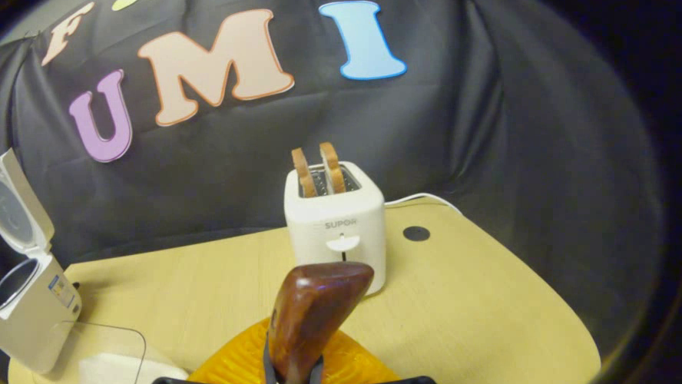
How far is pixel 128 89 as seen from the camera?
419mm

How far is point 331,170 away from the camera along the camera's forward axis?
0.353 metres

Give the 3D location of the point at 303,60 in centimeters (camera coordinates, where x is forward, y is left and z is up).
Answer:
(50.9, 7.0, 36.4)

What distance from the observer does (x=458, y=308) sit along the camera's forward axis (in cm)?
29.2

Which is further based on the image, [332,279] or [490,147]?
[490,147]

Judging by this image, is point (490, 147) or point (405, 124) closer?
point (405, 124)

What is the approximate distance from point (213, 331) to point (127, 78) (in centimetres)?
73.6

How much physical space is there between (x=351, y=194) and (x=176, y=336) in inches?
14.16

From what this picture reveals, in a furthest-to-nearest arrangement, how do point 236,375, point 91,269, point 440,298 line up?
point 91,269
point 440,298
point 236,375

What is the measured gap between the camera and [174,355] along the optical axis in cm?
21.0

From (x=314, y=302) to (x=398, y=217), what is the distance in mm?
507

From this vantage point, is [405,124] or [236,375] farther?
[405,124]

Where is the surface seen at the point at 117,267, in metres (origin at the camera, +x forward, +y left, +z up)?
(0.409, 0.574, -0.209)

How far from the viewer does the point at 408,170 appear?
2.090 ft

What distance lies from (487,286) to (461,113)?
51.5 centimetres

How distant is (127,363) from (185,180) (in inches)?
20.51

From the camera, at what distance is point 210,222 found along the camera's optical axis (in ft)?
1.995

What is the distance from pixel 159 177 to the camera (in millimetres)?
532

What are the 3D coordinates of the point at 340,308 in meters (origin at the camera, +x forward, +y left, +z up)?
(0.072, -0.001, -0.043)

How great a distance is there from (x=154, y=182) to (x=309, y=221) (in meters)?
0.541

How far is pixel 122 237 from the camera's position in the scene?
551 mm

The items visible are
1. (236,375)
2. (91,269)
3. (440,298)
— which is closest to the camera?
(236,375)

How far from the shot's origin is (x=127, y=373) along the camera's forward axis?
0.141 m
